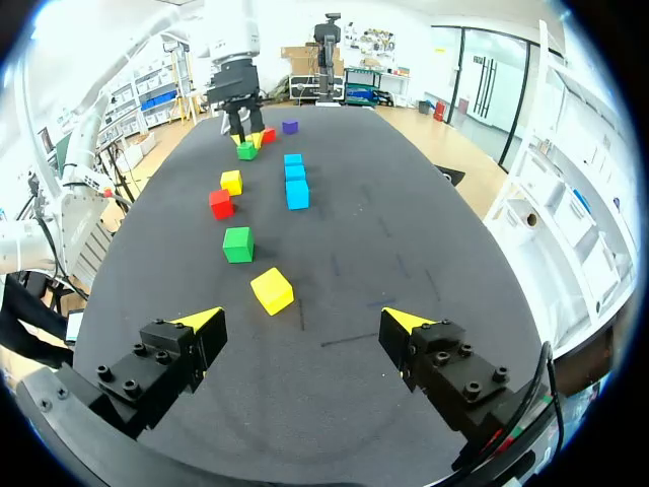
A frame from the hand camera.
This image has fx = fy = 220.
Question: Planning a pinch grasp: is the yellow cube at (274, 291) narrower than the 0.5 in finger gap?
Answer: no

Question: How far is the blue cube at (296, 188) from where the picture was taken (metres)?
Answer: approx. 0.299 m

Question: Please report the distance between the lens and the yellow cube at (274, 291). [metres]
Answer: approx. 0.191 m

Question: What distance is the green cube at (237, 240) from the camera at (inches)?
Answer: approx. 9.2 in

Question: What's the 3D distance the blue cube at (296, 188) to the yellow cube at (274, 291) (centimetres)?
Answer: approx. 16.2 cm

